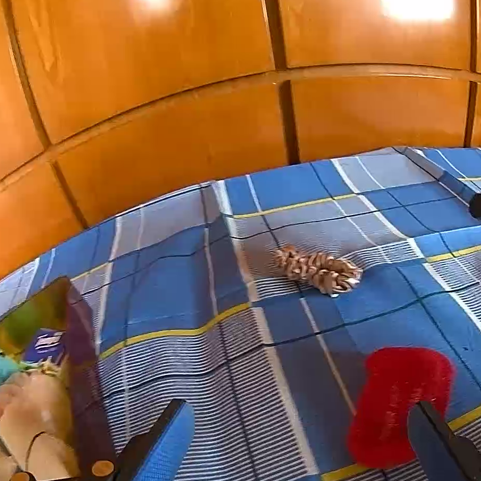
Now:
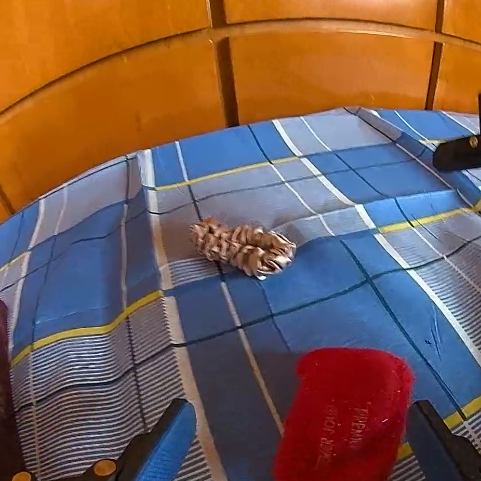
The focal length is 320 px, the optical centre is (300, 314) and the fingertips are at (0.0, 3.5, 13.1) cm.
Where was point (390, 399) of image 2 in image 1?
[437, 385]
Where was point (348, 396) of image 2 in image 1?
[407, 382]
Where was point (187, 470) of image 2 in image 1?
[274, 441]
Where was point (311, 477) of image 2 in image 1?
[377, 445]
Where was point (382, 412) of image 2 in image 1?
[431, 394]
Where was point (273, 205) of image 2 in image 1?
[339, 236]
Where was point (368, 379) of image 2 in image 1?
[421, 371]
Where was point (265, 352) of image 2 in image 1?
[339, 353]
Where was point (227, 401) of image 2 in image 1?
[309, 389]
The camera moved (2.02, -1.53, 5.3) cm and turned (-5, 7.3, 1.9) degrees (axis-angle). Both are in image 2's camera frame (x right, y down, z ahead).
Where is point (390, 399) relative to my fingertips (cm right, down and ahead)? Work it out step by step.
Match in image 1: (437, 385)
Lens distortion: large, but it mostly cancels out here
Corrected for the turn = (437, 385) rotated by (5, -7.3, -1.9) degrees = (391, 350)
Parallax in y = 350 − 399 = -49 px
Pixels from centre = 350 − 314 = 36 px
Depth = (focal length × move down − pixels from centre × move ahead) ÷ parallax = (320 × (-1.53) − 36 × 5.3) ÷ (-49) = (-489.6 − 190.8) ÷ (-49) = -680.4 ÷ (-49) = 13.9 cm
Right of the camera ≈ 4.1 cm
Down from the camera ≈ 3.9 cm
Offset = (right, down, depth) − fingertips = (4.1, 3.9, 13.9) − (0.0, 3.5, 13.1) = (4.1, 0.4, 0.8) cm
Between the fingers? maybe
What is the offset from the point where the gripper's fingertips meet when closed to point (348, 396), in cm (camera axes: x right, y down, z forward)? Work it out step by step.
Match in image 1: (407, 382)
Lens distortion: small
Corrected for the turn = (407, 382) rotated by (5, -7.3, -1.9) degrees = (364, 349)
Parallax in y = 349 − 396 = -47 px
Pixels from centre = 349 − 314 = 35 px
Depth = (focal length × move down − pixels from centre × move ahead) ÷ parallax = (320 × (-1.53) − 35 × 5.3) ÷ (-47) = (-489.6 − 185.5) ÷ (-47) = -675.1 ÷ (-47) = 14.4 cm
Right of the camera = (x − centre x) × depth ÷ focal length = (348 − 300) × 14.4 ÷ 320 = 2.2 cm
Down from the camera = (y − centre y) × depth ÷ focal length = (396 − 314) × 14.4 ÷ 320 = 3.7 cm
Offset = (right, down, depth) − fingertips = (2.2, 3.7, 14.4) − (0.0, 3.5, 13.1) = (2.2, 0.2, 1.3) cm
Between the fingers? maybe
